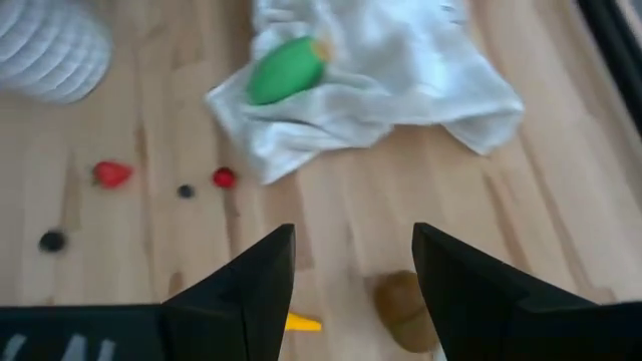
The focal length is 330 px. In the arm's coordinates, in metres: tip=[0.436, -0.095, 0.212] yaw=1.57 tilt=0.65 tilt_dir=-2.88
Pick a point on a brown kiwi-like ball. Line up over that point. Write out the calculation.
Brown kiwi-like ball: pixel (399, 305)
Where the gripper would land: (381, 259)
Offset right in the image ≈ 0.014 m
Offset up in the image ≈ -0.038 m
Image right, in the arm's axes = (cos(yaw), sin(yaw)) = (cos(1.57), sin(1.57)) = (0.001, 1.000)
Image up, in the arm's axes = (-sin(yaw), cos(yaw)) = (-1.000, 0.001)
Move = offset right × image right + offset up × image up = 0.014 × (0.001, 1.000) + (-0.038) × (-1.000, 0.001) = (0.038, 0.014) m
New position = tip + move = (0.436, -0.095) + (0.038, 0.014) = (0.474, -0.081) m
Length of the move = √(0.038² + 0.014²) = 0.040 m
Lined up already (within 0.02 m)? 0.040 ≥ 0.02, so no
